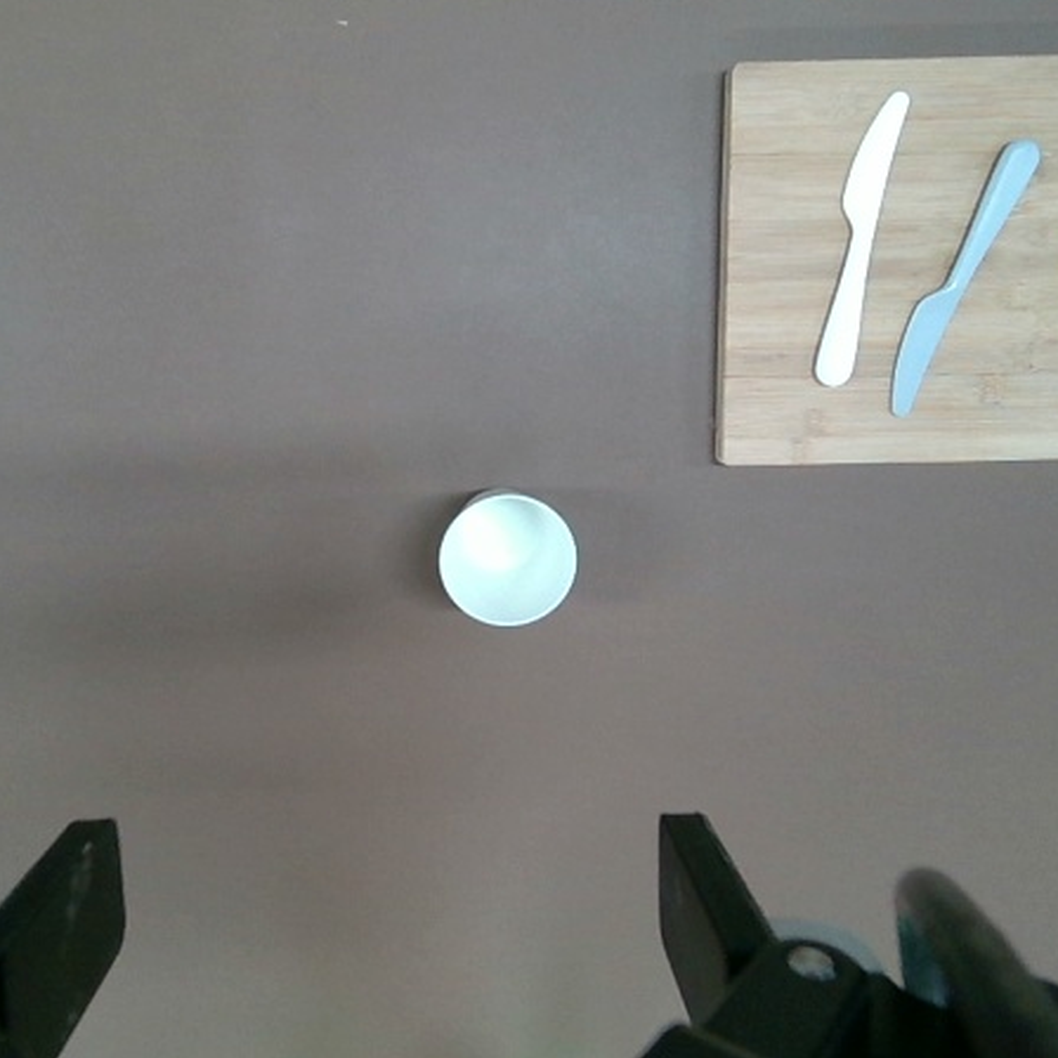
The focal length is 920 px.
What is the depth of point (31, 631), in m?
0.61
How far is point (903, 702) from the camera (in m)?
0.62
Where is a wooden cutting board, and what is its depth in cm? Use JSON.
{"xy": [1011, 353], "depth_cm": 56.1}
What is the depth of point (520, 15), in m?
0.54
